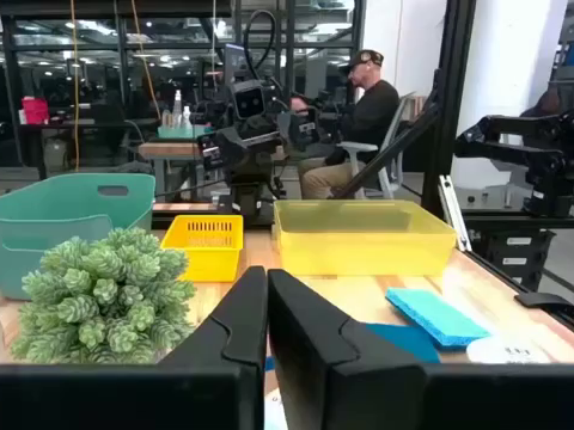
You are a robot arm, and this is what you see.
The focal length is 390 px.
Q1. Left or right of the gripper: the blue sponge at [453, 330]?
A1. right

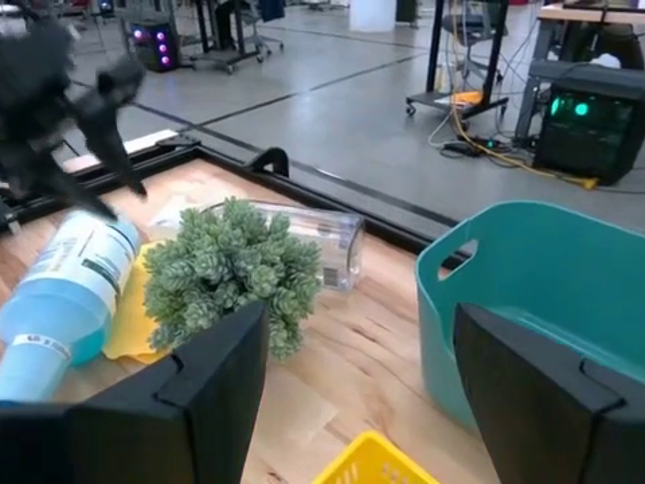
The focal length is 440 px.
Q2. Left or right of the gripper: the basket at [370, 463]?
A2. right

